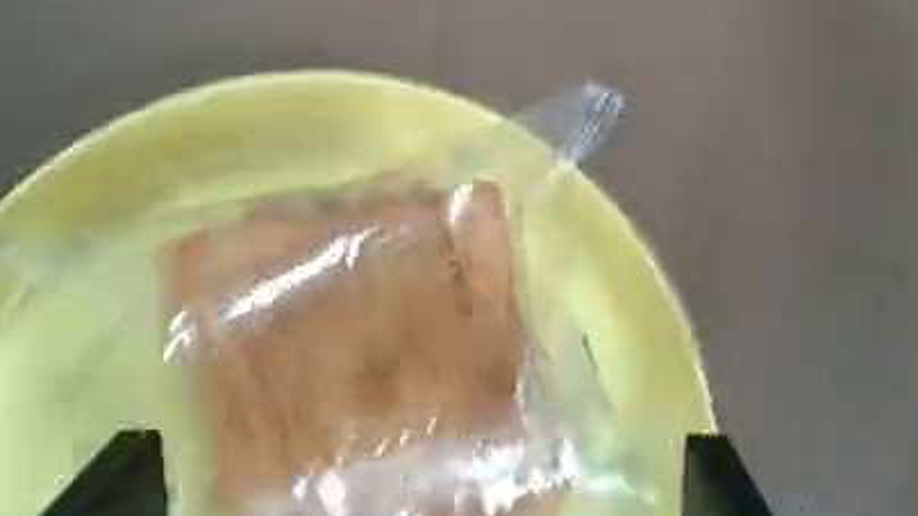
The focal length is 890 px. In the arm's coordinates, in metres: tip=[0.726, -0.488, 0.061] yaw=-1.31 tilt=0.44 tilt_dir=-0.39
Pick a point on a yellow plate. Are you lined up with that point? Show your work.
Yellow plate: at (14, 369)
Where the gripper would land: (404, 434)
Offset right in the picture ~ -0.081 m
Offset up in the picture ~ 0.012 m
Picture right, in the arm's axes = (cos(yaw), sin(yaw)) = (cos(-1.31), sin(-1.31)) = (0.258, -0.966)
Picture up, in the arm's axes = (-sin(yaw), cos(yaw)) = (0.966, 0.258)
Move = offset right * picture right + offset up * picture up = -0.081 * (0.258, -0.966) + 0.012 * (0.966, 0.258) = (-0.009, 0.081) m
Goal = tip + move = (0.726, -0.488) + (-0.009, 0.081) = (0.717, -0.407) m
Distance to move = sqrt((-0.009)**2 + 0.081**2) = 0.081 m
Lined up (within 0.02 m)? 0.081 >= 0.02, so no
